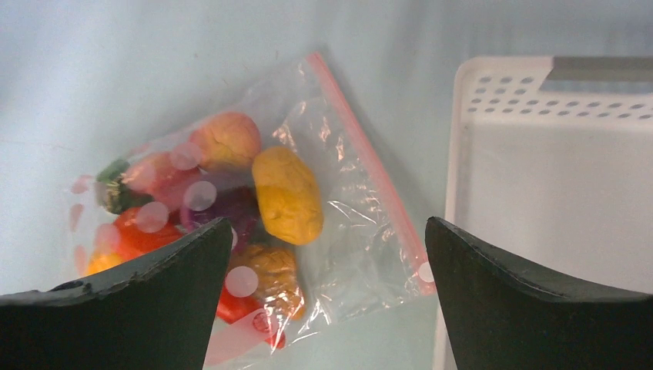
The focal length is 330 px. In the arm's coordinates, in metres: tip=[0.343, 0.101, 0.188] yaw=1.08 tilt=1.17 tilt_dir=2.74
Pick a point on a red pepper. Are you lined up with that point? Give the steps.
Red pepper: pixel (236, 307)
Spot straight below the gripper: (367, 253)
Offset right in the image ≈ -0.106 m
Offset up in the image ≈ -0.046 m
Image right, in the arm's axes = (cos(yaw), sin(yaw)) = (cos(1.08), sin(1.08)) = (0.471, 0.882)
Image up, in the arm's axes = (-sin(yaw), cos(yaw)) = (-0.882, 0.471)
Move = offset right × image right + offset up × image up = -0.106 × (0.471, 0.882) + (-0.046) × (-0.882, 0.471) = (-0.009, -0.115) m
Target = tip + move = (0.343, 0.101) + (-0.009, -0.115) = (0.334, -0.014) m
Distance to move = √((-0.009)² + (-0.115)²) = 0.115 m
Lined up (within 0.02 m)? 0.115 ≥ 0.02, so no
